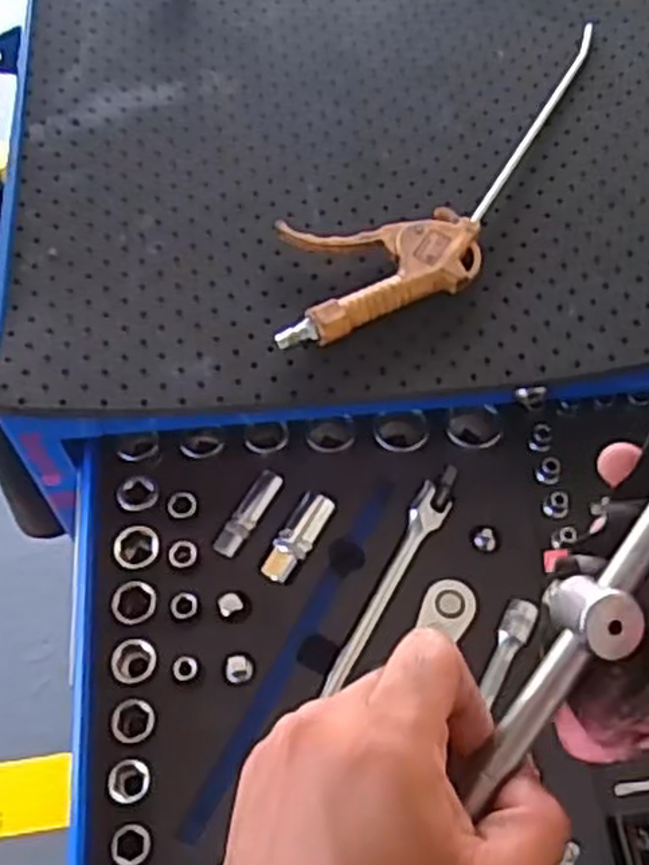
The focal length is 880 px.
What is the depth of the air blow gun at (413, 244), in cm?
62.9
